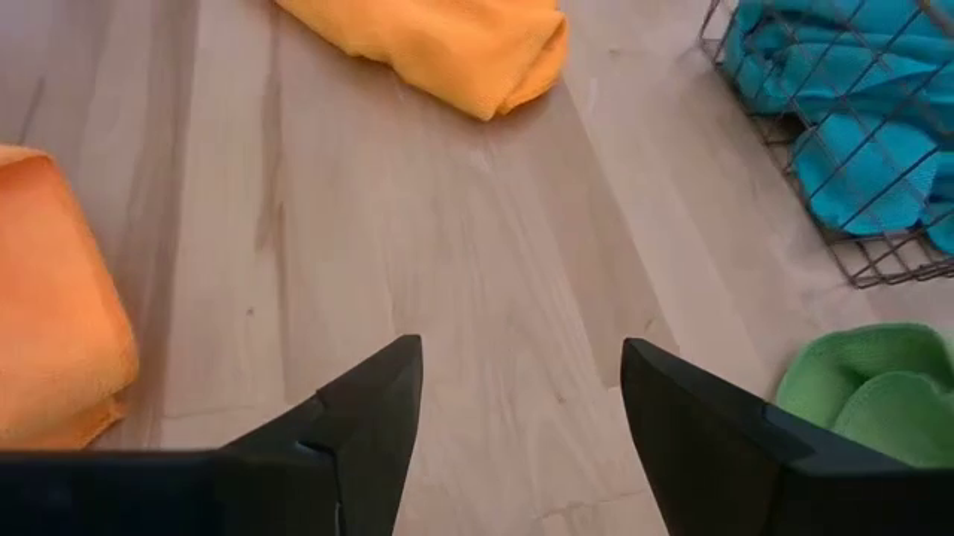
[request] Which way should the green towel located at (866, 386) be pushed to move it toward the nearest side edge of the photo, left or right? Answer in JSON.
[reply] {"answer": "right"}
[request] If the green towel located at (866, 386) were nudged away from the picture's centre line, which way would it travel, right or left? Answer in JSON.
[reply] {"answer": "right"}
